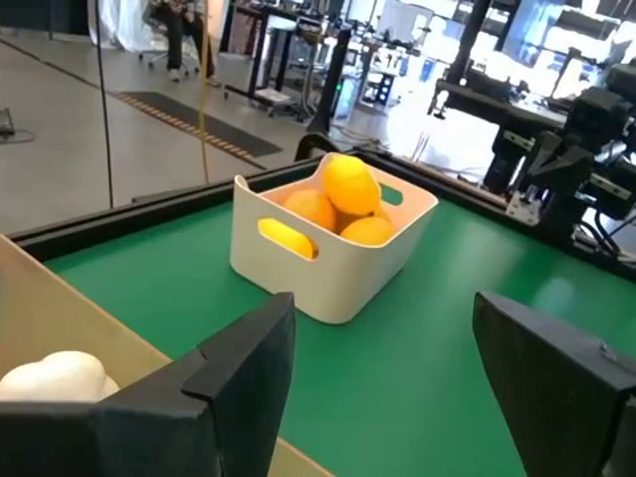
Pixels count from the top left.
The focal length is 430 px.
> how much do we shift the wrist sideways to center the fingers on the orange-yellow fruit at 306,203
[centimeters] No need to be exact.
Left 5 cm.
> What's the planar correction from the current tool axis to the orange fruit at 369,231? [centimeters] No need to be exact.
Right 1 cm and down 7 cm.
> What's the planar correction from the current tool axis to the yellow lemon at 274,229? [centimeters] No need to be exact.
Left 7 cm and down 5 cm.
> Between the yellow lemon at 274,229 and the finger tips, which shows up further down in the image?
The finger tips.
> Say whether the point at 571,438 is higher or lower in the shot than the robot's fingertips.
Lower.
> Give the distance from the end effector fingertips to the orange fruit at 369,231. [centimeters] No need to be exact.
29 cm.
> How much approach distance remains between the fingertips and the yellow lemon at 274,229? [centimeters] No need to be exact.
23 cm.
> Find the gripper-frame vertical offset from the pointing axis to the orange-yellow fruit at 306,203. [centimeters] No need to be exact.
Down 5 cm.
